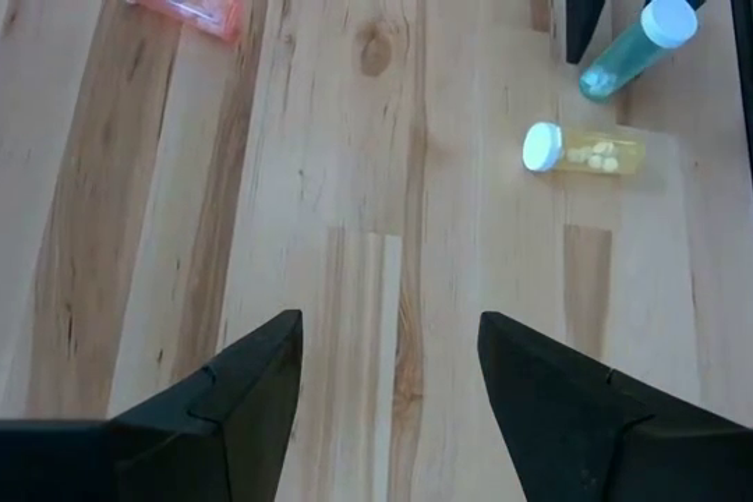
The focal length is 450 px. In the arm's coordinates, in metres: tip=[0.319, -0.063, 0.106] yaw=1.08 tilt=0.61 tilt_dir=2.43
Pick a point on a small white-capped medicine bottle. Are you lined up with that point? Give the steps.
Small white-capped medicine bottle: at (561, 148)
Going straight down, the gripper lands at: (344, 351)
Offset right in the image ≈ 0.113 m
Offset up in the image ≈ 0.106 m
Image right, in the arm's axes = (cos(yaw), sin(yaw)) = (cos(1.08), sin(1.08)) = (0.471, 0.882)
Image up, in the arm's axes = (-sin(yaw), cos(yaw)) = (-0.882, 0.471)
Move = offset right * image right + offset up * image up = 0.113 * (0.471, 0.882) + 0.106 * (-0.882, 0.471) = (-0.040, 0.150) m
Target = tip + move = (0.319, -0.063) + (-0.040, 0.150) = (0.279, 0.087) m
Distance to move = sqrt((-0.040)^2 + 0.150^2) = 0.155 m
Lined up (within 0.02 m)? 0.155 >= 0.02, so no
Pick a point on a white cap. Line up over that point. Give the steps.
White cap: at (670, 23)
Going straight down, the gripper lands at: (344, 351)
Offset right in the image ≈ 0.154 m
Offset up in the image ≈ 0.157 m
Image right, in the arm's axes = (cos(yaw), sin(yaw)) = (cos(1.08), sin(1.08)) = (0.471, 0.882)
Image up, in the arm's axes = (-sin(yaw), cos(yaw)) = (-0.882, 0.471)
Move = offset right * image right + offset up * image up = 0.154 * (0.471, 0.882) + 0.157 * (-0.882, 0.471) = (-0.066, 0.210) m
Target = tip + move = (0.319, -0.063) + (-0.066, 0.210) = (0.253, 0.147) m
Distance to move = sqrt((-0.066)^2 + 0.210^2) = 0.220 m
Already lined up (within 0.02 m)? 0.220 >= 0.02, so no
